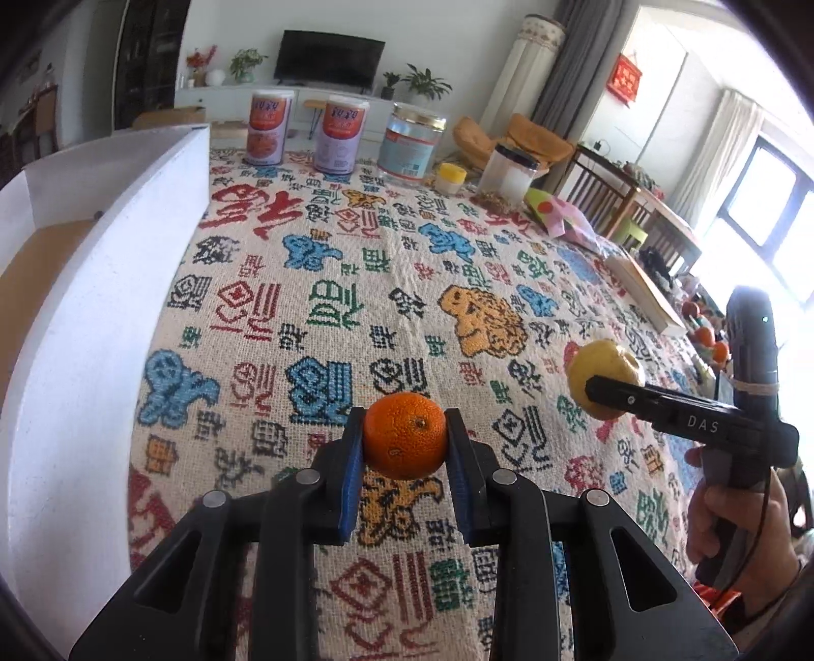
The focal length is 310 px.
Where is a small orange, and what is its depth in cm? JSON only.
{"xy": [405, 425], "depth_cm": 9.9}
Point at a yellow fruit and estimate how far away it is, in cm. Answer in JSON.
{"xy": [603, 356], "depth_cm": 20.4}
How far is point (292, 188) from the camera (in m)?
0.36
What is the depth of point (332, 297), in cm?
25.3
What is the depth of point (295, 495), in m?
0.07
